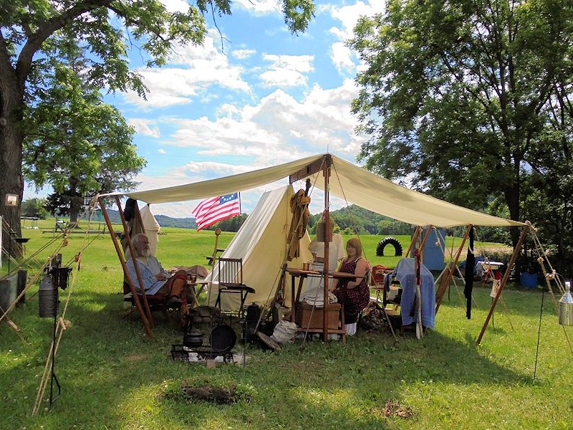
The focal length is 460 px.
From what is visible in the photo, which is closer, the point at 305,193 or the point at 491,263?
the point at 305,193

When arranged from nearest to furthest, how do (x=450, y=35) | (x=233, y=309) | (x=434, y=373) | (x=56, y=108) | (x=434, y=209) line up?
1. (x=434, y=373)
2. (x=434, y=209)
3. (x=233, y=309)
4. (x=56, y=108)
5. (x=450, y=35)

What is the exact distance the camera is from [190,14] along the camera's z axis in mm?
10182

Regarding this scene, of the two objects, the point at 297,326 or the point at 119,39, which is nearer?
the point at 297,326

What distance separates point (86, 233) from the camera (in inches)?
143

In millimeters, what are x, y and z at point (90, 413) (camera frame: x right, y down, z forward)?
(-1261, 1276, 3001)

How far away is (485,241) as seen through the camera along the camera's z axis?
1703 cm

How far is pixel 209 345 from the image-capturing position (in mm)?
4506

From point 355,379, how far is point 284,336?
1094 mm

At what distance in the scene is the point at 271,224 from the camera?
633 centimetres

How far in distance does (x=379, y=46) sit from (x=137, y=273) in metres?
11.3

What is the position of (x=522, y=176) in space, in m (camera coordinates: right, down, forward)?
(6.37, -1.03, 12.31)

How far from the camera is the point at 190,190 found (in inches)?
194

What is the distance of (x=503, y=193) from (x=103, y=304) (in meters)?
10.7

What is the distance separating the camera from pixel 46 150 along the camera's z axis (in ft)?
39.1

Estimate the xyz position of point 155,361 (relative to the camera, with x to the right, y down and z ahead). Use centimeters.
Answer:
(-115, 128, 405)

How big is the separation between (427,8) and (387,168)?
443cm

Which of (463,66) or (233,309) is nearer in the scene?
(233,309)

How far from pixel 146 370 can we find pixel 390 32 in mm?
12208

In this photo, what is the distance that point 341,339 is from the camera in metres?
4.98

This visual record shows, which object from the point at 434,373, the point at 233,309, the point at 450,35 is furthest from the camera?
the point at 450,35

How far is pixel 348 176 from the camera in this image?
16.4 ft

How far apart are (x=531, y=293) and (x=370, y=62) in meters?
7.74
